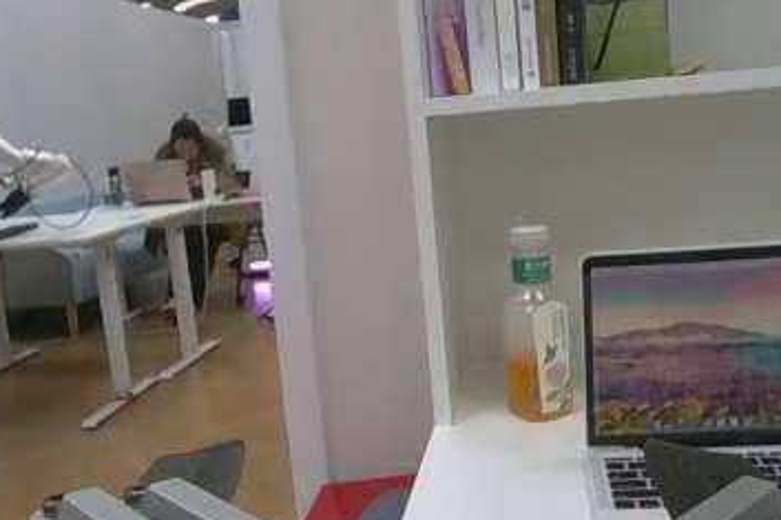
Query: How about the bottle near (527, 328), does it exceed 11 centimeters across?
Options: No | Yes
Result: No
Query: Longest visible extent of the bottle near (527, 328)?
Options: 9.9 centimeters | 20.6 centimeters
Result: 20.6 centimeters
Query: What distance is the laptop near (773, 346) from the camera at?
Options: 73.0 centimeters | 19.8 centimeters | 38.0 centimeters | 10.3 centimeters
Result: 73.0 centimeters
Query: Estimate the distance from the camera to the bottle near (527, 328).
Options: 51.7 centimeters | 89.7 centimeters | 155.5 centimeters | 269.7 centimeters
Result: 89.7 centimeters
